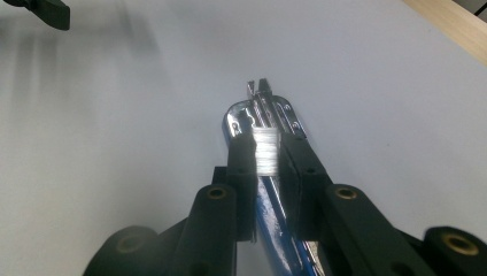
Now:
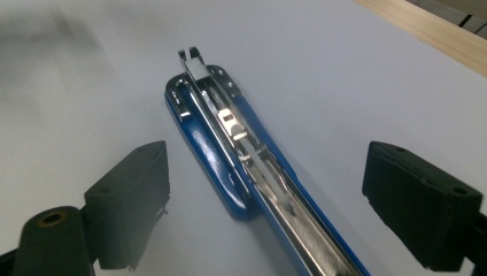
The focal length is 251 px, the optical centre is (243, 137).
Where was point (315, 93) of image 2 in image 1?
[386, 145]
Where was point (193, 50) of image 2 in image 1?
[263, 81]
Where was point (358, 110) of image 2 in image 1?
[436, 176]
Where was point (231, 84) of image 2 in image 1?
[296, 125]
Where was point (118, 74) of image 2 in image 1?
[176, 84]
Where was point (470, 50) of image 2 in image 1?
out of view
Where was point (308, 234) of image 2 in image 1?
out of view
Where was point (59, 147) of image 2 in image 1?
[109, 159]
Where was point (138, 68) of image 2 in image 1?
[196, 80]
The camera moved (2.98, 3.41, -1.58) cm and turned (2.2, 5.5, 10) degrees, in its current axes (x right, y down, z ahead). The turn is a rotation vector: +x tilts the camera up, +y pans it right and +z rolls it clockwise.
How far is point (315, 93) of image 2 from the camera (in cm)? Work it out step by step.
Same point in image 1: (386, 145)
Lens distortion: small
Corrected for the turn = (386, 145) rotated by (-2.2, -5.5, -10) degrees = (356, 132)
Shift in x = 356 - 315 = 41 px
Pixels from centre = 356 - 243 = 113 px
Depth = (focal length × move right - pixels from centre × move ahead) / shift = (251 × 2.98 - 113 × (-1.58)) / 41 = (747.98 - (-178.54)) / 41 = 926.52 / 41 = 22.6 cm
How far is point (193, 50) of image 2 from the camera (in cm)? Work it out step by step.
Same point in image 1: (263, 81)
Lens distortion: small
Corrected for the turn = (263, 81) rotated by (-2.2, -5.5, -10) degrees = (230, 91)
Shift in y = 91 - 50 = 41 px
Pixels from centre = 91 - 137 = -46 px
Depth = (focal length × move down - pixels from centre × move ahead) / shift = (251 × 3.41 - (-46) × (-1.58)) / 41 = (855.91 - 72.68) / 41 = 783.23 / 41 = 19.1 cm
